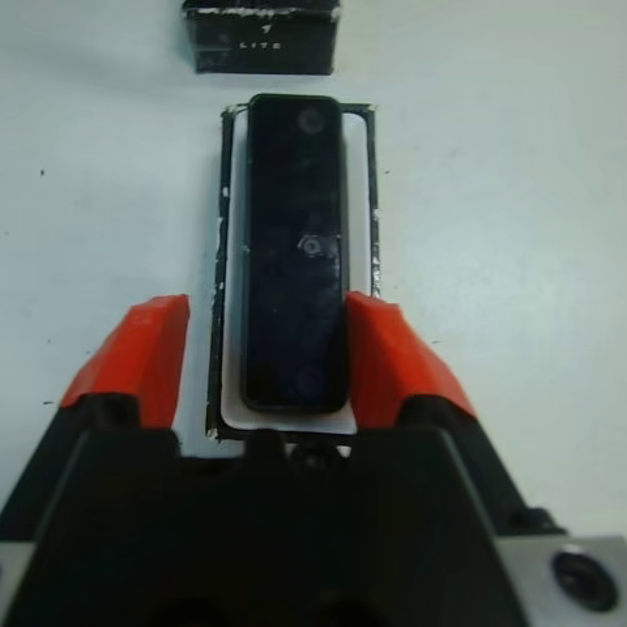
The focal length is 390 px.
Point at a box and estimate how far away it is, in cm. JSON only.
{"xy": [260, 35], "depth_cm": 13.5}
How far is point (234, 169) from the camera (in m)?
0.125
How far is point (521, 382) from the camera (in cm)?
12.9
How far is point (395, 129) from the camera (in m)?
0.145
